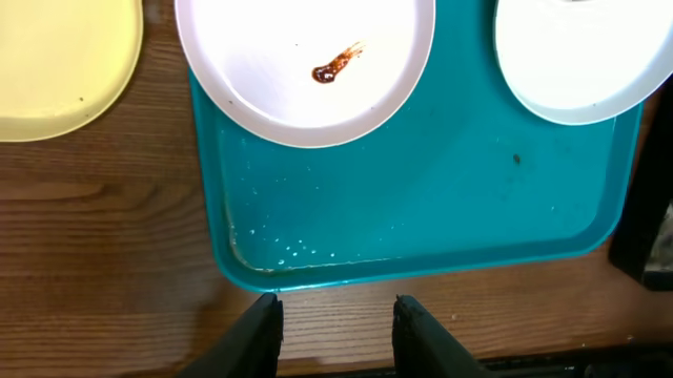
distance from fingertips to the pale yellow plate at x=53, y=63?
a. 44.2 cm
b. 28.0 cm
c. 69.8 cm
d. 17.8 cm
Answer: b
Should you shift left or right to be lined up with the turquoise tray at x=422, y=200?
a. right
b. left
Answer: a
If the end effector travels 50 cm straight along where it's pointed, does it stop short of the turquoise tray at x=422, y=200?
a. Yes
b. No
Answer: b
